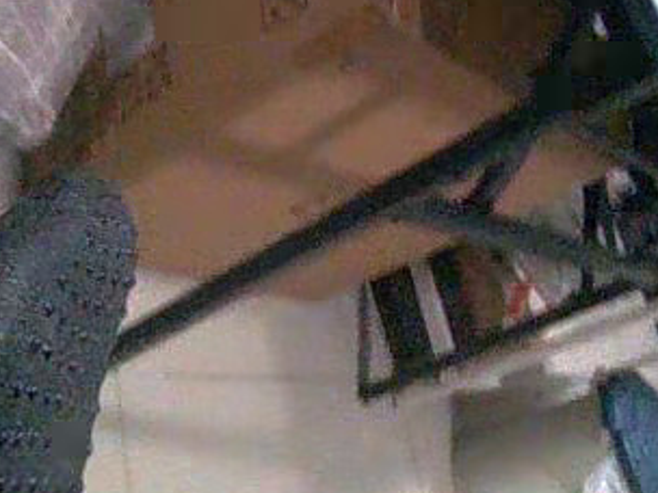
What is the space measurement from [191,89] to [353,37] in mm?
177

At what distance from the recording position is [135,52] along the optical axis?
880 millimetres

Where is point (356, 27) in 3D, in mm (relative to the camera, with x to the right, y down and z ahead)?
(23, -183, 725)

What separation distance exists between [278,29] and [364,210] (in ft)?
0.677

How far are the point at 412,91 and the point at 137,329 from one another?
13.06 inches

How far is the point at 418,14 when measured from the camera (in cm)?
72.9

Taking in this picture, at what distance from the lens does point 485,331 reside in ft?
4.609

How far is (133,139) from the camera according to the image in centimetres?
86.1

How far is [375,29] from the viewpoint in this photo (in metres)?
0.725

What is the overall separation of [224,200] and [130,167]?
0.453 ft

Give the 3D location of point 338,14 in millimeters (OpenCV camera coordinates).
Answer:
(8, -195, 728)

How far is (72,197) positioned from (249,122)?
750mm

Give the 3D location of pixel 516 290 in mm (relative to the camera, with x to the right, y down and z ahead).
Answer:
(289, 66, 1380)

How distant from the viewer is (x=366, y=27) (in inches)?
28.43

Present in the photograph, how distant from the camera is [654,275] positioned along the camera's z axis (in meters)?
1.097

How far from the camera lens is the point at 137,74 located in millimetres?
872

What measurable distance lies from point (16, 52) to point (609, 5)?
0.362m

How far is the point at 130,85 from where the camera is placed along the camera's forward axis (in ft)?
2.870
